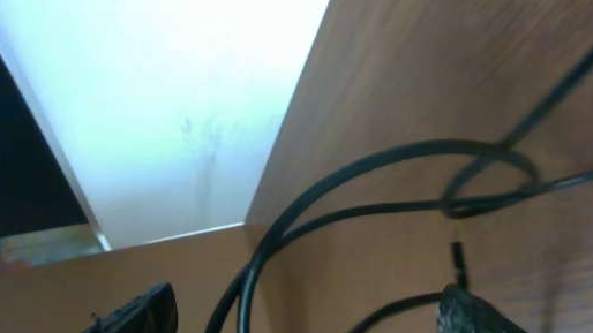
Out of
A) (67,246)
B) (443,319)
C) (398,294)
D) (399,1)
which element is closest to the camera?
(443,319)

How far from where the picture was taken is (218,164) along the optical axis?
0.768 m

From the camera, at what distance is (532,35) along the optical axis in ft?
0.797

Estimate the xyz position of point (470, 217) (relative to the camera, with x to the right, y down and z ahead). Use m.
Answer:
(0.146, 0.043, 0.310)

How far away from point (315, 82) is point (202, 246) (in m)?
0.671

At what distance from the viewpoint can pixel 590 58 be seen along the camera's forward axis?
213 millimetres

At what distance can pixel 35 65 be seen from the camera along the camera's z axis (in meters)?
0.447

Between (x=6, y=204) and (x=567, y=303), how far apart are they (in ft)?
3.801

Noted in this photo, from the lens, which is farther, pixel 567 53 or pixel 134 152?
pixel 134 152

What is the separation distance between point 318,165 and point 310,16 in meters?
0.212

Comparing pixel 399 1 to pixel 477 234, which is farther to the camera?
pixel 399 1

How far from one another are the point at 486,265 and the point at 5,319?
1011 mm

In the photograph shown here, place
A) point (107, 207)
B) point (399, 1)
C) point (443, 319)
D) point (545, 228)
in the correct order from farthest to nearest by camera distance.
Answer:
point (107, 207)
point (399, 1)
point (545, 228)
point (443, 319)

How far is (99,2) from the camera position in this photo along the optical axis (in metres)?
0.404

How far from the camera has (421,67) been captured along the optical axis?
0.343 m

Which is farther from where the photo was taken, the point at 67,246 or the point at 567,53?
the point at 67,246

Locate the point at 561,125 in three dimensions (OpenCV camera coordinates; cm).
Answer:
(16.9, -2.6, 23.3)

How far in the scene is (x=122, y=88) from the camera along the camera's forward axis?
51.7 cm

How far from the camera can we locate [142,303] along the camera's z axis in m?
0.080

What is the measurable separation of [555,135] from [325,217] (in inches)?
14.52

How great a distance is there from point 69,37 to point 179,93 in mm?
160

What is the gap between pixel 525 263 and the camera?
0.875ft

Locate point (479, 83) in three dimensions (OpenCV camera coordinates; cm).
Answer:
(14.2, -6.4, 28.7)
